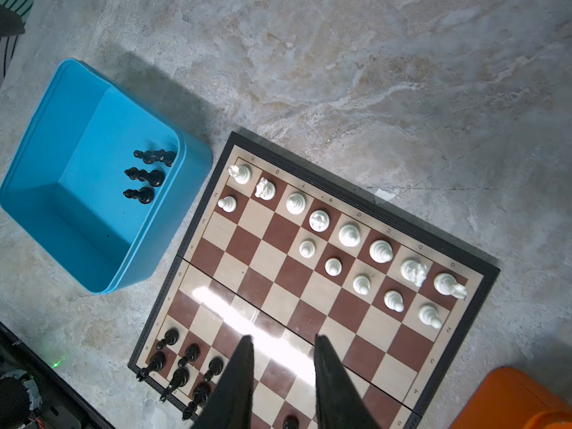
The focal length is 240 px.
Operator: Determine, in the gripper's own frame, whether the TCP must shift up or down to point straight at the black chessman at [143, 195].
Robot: Down
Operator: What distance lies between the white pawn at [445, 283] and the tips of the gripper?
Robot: 187mm
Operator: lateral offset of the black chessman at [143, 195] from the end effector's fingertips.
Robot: Left 164mm
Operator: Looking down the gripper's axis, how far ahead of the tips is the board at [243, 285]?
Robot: 137mm
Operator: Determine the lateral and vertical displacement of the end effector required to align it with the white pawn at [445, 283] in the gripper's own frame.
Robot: Right 146mm; down 62mm
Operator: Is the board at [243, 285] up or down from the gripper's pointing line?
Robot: Down
